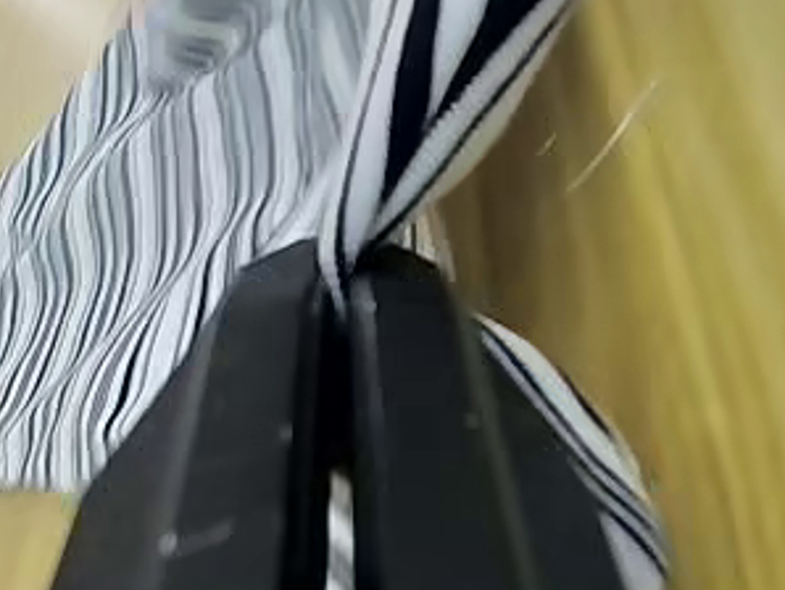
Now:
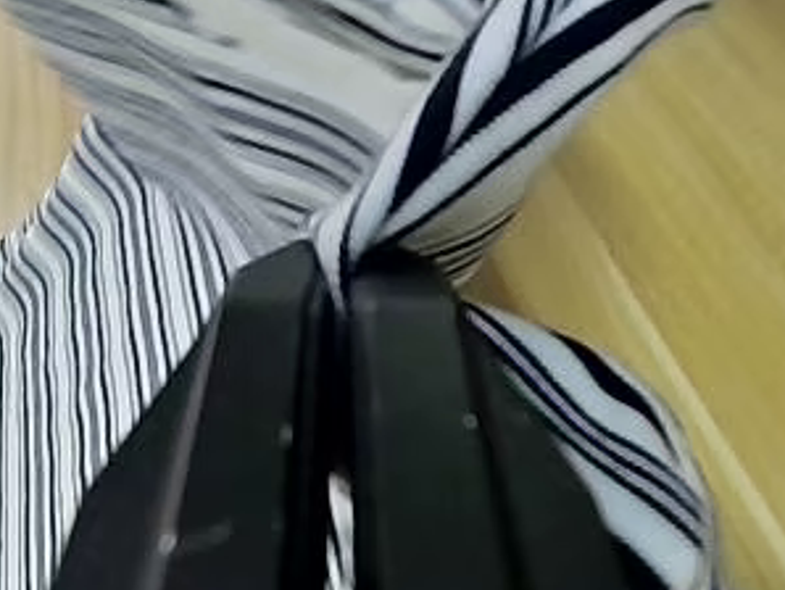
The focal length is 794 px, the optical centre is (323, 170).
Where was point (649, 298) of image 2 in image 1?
out of view
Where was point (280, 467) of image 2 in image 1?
on the gripper
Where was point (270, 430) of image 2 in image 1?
on the gripper
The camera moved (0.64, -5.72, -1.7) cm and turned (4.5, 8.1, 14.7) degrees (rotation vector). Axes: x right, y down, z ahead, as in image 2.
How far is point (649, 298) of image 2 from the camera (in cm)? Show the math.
In image 1: out of view, so can't triangulate
Depth by eye ≈ 18.4 cm
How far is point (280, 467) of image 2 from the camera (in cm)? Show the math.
In image 1: it moves with the camera, so can't triangulate
Depth by eye ≈ 6.2 cm
